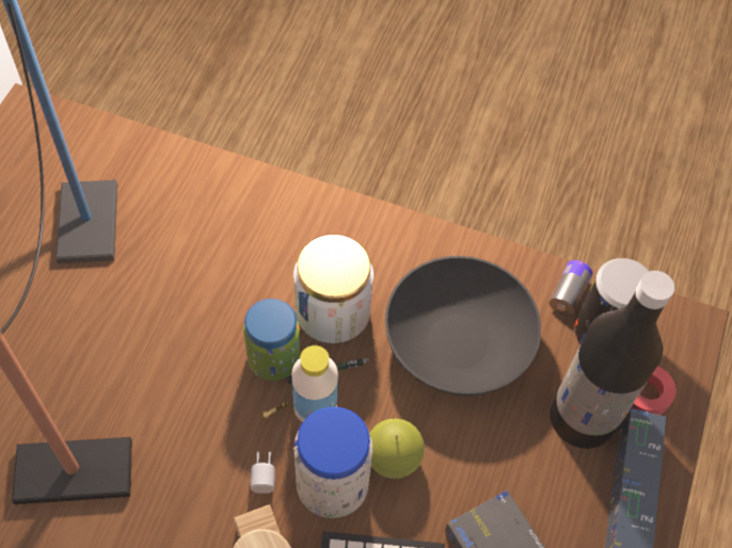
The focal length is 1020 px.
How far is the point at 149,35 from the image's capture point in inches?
104.59

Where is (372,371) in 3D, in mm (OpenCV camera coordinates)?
(8, 114, 1195)

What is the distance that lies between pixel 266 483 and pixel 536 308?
0.368 metres

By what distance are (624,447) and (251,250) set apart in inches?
19.83

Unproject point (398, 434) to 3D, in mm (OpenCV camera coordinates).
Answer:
(35, 172, 1092)

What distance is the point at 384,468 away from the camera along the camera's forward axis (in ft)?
3.577

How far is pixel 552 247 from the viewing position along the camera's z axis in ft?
7.757

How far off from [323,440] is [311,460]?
0.93 inches

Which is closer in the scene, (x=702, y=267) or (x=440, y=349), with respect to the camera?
(x=440, y=349)

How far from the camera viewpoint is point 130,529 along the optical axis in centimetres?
108.7

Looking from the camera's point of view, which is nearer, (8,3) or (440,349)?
(8,3)

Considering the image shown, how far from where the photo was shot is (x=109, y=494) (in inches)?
43.01

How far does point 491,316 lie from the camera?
1.230 meters

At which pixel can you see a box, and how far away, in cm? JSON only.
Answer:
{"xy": [634, 502], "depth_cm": 107.6}

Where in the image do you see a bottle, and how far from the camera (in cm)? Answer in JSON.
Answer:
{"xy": [314, 382], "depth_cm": 107.4}

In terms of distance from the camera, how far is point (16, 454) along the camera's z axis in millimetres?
1111

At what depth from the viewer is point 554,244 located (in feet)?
7.773

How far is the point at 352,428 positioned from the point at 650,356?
0.976ft

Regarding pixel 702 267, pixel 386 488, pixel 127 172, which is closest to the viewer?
pixel 386 488
